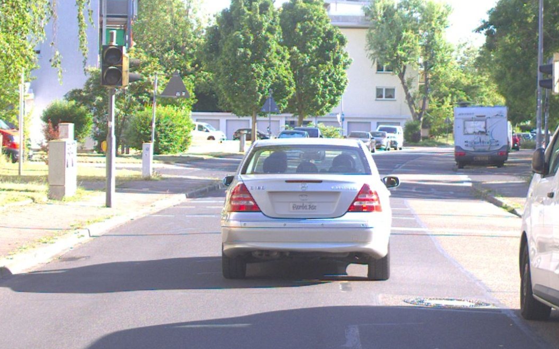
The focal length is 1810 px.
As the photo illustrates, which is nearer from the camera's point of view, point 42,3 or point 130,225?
point 130,225

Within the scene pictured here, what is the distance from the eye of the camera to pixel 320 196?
16789 mm

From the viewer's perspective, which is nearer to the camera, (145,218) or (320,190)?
(320,190)

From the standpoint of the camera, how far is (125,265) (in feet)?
68.0

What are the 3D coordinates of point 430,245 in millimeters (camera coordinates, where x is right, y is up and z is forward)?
(2048, -953, 24495)

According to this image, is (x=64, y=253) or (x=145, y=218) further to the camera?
(x=145, y=218)

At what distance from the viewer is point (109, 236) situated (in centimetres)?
2568

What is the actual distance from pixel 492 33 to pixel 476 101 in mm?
3283

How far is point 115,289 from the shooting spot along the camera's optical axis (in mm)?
17733

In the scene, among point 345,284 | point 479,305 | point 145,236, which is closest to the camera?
point 479,305

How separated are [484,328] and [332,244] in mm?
2930

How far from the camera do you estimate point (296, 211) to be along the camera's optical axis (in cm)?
1693

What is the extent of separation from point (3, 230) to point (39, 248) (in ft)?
8.97

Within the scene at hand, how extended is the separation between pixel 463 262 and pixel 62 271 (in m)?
4.83

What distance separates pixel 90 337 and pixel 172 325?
0.90 metres

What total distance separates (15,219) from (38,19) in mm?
6010

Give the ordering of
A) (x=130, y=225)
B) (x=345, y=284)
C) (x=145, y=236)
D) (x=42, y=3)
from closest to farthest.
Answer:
(x=345, y=284) < (x=145, y=236) < (x=130, y=225) < (x=42, y=3)

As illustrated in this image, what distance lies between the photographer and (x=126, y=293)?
1689cm

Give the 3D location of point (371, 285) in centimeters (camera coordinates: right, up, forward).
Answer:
(89, -106, 1753)

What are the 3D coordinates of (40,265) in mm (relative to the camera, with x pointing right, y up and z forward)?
(-2721, -1029, 20644)

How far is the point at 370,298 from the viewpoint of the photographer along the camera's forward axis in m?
16.1

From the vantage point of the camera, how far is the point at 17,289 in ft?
57.9

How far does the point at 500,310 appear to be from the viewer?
15.7 meters
